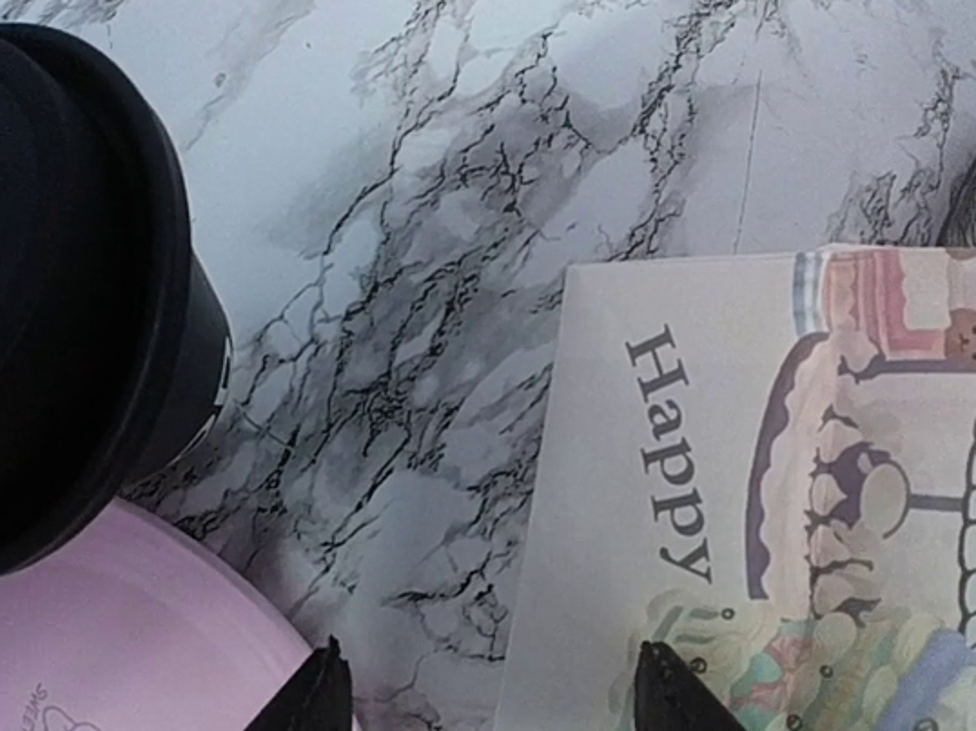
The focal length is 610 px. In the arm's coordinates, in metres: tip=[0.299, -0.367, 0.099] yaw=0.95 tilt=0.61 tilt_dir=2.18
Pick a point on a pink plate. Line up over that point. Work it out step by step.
Pink plate: pixel (115, 662)
Where the gripper would land: (425, 573)
Offset right in the image ≈ -0.101 m
Offset up in the image ≈ -0.031 m
Image right, in the arm's axes = (cos(yaw), sin(yaw)) = (cos(0.95), sin(0.95)) = (0.582, 0.813)
Image up, in the arm's axes = (-sin(yaw), cos(yaw)) = (-0.813, 0.582)
Move = offset right × image right + offset up × image up = -0.101 × (0.582, 0.813) + (-0.031) × (-0.813, 0.582) = (-0.034, -0.100) m
New position = tip + move = (0.299, -0.367) + (-0.034, -0.100) = (0.265, -0.467) m
Distance to move = √((-0.034)² + (-0.100)²) = 0.106 m
Already lined up (within 0.02 m)? 0.106 ≥ 0.02, so no
